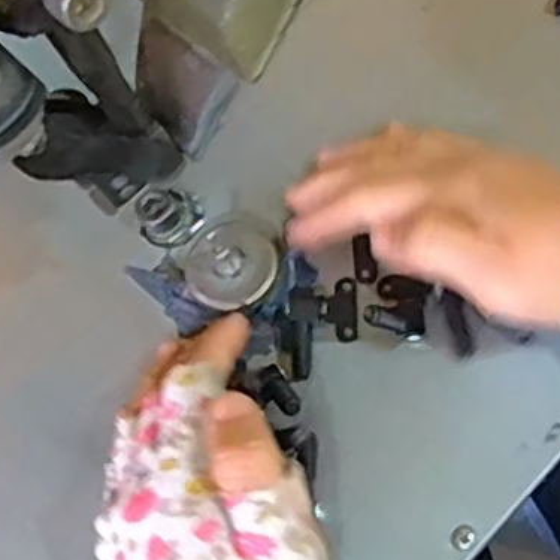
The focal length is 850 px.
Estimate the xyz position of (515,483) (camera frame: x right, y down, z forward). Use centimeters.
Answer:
(9.6, 8.2, 33.2)

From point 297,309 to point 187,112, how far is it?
0.398 feet

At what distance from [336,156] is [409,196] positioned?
0.223 ft

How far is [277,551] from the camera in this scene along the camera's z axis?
0.268 m

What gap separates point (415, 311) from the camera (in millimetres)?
361

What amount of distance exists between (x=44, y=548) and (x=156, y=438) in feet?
0.297

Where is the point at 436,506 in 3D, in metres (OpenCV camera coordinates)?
(0.064, 0.092, 0.336)

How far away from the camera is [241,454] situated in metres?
0.276

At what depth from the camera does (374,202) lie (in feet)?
1.102

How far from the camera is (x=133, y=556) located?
0.981 ft

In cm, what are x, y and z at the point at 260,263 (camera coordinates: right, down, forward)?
(-0.7, -0.7, 37.0)

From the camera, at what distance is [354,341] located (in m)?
0.364

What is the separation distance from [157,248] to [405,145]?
0.412ft

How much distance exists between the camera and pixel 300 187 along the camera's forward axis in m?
0.386

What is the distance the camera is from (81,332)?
0.395 metres

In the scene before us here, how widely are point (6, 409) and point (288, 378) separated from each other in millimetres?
127

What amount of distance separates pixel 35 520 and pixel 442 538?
170 mm

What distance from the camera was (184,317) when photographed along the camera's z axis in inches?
15.11
